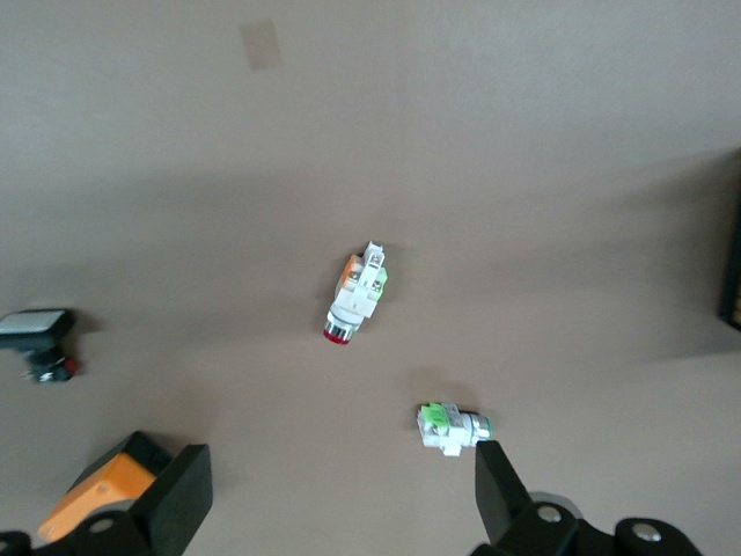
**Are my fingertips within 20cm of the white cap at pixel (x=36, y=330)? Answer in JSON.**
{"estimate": false}

